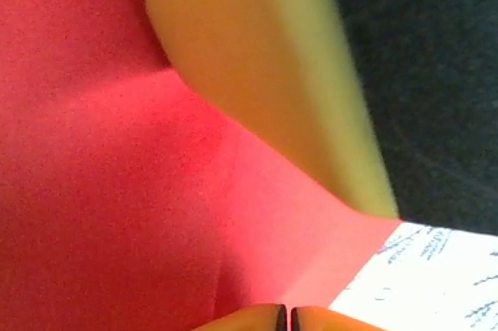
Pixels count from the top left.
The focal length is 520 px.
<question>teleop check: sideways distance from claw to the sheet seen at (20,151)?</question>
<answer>0.036 m to the left.</answer>
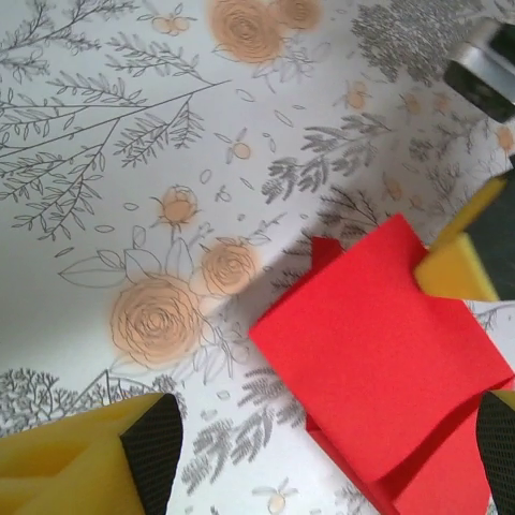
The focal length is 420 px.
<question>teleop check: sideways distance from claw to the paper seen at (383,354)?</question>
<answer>0.028 m to the right.</answer>
